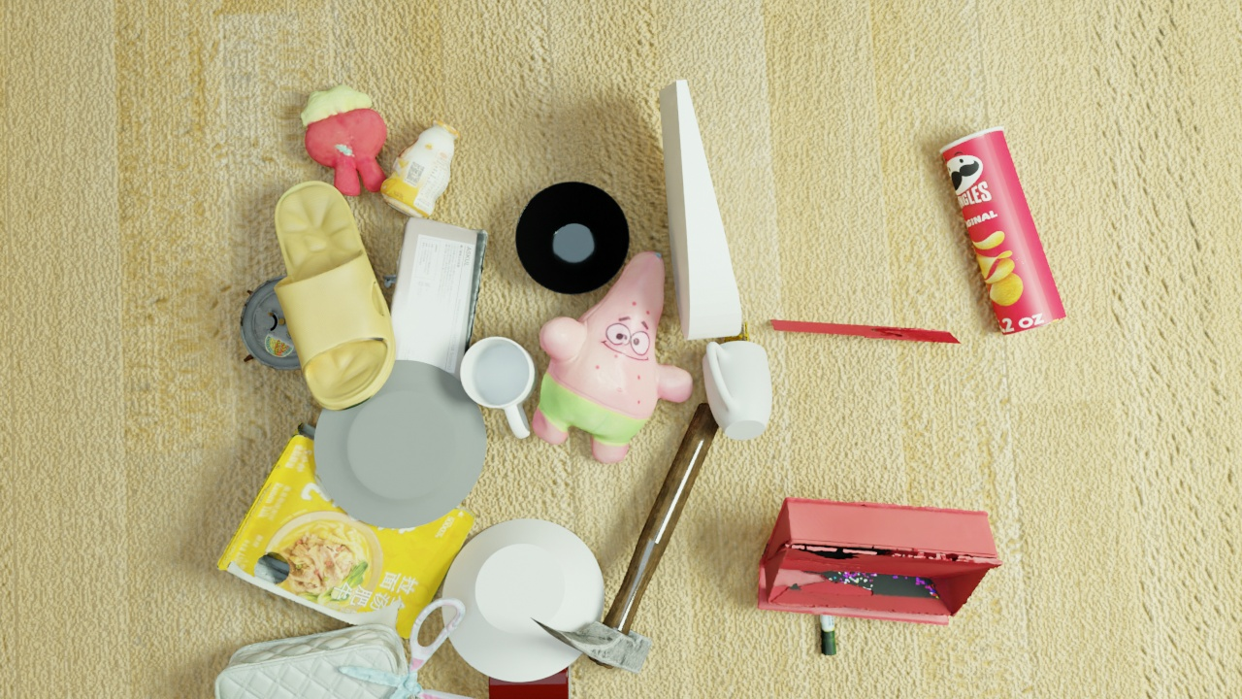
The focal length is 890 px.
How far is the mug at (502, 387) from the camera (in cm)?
96.2
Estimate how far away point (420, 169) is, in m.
0.958
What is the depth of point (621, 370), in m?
0.908
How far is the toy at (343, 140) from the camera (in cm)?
99.9
